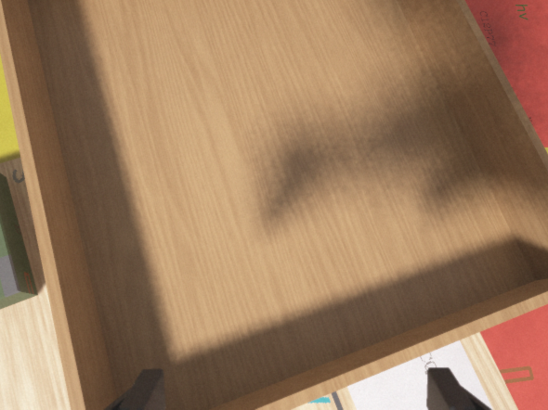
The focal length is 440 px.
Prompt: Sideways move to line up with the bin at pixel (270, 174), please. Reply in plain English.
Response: 13 mm left, approximately.

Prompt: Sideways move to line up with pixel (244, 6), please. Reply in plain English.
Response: 32 mm left, approximately.

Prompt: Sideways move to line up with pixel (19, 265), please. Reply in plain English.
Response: 133 mm left, approximately.

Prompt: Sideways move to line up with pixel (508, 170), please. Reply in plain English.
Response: 121 mm right, approximately.

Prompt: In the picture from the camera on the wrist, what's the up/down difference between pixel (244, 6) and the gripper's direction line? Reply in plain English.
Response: It's 154 mm up.

